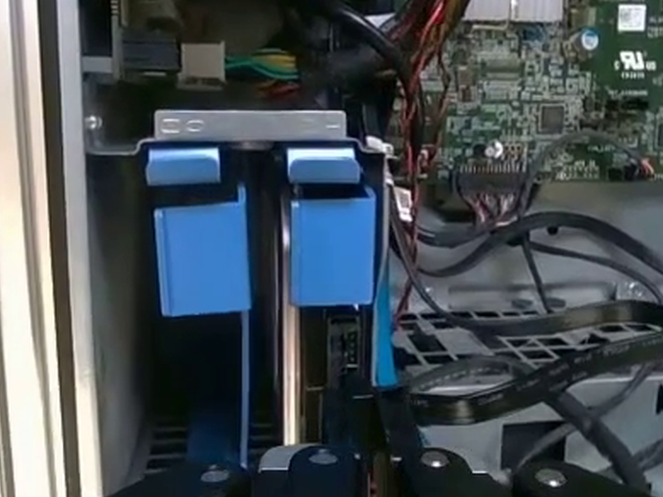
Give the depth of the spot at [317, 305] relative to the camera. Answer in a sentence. Relative to the camera, the spot at [317, 305] sits at a depth of 168 millimeters.
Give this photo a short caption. A robot gripper reaches into an open computer case with blue drive caddies, cables and a green circuit board.
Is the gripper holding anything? No, the gripper at the bottom edge doesn't appear to be holding anything.
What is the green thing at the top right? It is a circuit board covered in small electronic components.
